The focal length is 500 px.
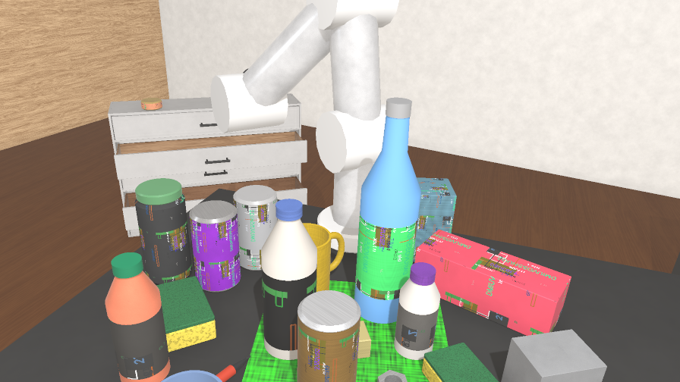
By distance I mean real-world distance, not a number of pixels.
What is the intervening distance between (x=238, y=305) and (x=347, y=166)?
0.264 meters

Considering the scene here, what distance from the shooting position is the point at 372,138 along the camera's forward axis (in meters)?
0.774

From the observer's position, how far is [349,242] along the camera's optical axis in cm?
83.0

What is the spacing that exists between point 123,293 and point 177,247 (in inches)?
7.95

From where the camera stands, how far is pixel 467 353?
0.596 metres

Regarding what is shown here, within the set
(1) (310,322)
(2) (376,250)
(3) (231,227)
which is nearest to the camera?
(1) (310,322)

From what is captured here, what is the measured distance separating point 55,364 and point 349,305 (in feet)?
1.205

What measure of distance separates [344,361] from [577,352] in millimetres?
256

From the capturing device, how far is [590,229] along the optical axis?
2555 mm

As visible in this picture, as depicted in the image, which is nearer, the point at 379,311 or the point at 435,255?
the point at 379,311

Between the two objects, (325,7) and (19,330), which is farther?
(19,330)

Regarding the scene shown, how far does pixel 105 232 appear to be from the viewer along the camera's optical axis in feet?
7.689

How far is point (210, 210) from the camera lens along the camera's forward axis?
704 millimetres

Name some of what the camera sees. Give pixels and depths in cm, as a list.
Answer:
- bottle (286, 278): 56.3 cm
- jar (163, 230): 69.8 cm
- can (215, 245): 69.5 cm
- box (495, 283): 67.3 cm

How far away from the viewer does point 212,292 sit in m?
0.731

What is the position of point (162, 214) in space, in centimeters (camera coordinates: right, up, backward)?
(-24.4, -3.2, -68.8)

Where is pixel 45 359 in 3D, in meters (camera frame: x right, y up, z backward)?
(-0.356, -0.204, -0.602)

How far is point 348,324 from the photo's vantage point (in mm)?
499
